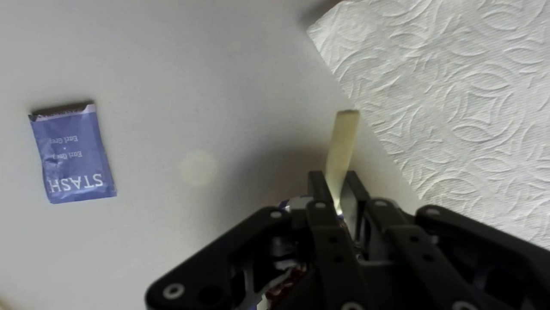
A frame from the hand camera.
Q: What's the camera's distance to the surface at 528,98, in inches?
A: About 8.3 in.
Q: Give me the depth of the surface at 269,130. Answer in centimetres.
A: About 24.0 cm.
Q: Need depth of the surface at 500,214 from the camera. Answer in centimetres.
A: About 22.6 cm.
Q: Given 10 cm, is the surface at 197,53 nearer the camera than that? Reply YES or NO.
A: NO.
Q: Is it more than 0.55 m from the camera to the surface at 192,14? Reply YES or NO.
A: NO.
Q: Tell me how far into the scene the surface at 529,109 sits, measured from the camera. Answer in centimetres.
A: About 21.1 cm.
